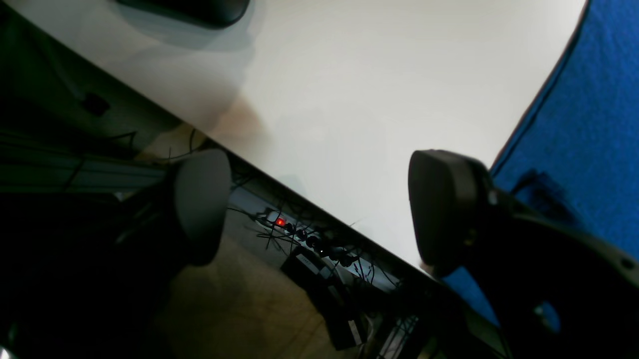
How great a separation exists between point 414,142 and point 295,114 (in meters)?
0.094

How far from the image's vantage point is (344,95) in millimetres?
210

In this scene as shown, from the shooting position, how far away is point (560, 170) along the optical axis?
8.53 inches

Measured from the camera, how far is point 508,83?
217mm

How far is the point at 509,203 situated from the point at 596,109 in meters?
0.245

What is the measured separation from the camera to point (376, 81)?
0.212m

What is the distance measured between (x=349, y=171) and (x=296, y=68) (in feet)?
0.293

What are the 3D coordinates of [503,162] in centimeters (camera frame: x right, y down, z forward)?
(14.3, -1.5, 21.5)

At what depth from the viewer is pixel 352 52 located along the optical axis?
0.695 feet

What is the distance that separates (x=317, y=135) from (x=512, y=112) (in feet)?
0.516

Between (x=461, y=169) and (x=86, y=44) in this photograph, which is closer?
(x=461, y=169)

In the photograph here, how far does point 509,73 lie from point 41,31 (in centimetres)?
35.9

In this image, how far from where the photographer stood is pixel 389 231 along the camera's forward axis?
0.207 meters

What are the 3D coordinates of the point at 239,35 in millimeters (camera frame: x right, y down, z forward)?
(-64, -111, 204)

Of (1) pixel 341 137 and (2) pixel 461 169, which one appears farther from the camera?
(1) pixel 341 137

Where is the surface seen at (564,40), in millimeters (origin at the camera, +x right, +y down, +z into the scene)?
(197, -116, 219)

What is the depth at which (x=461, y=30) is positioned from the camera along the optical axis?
0.713 feet

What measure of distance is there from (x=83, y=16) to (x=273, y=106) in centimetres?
15.1

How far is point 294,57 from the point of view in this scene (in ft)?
0.683

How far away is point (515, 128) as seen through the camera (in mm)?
218

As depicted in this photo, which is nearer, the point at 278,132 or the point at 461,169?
the point at 461,169
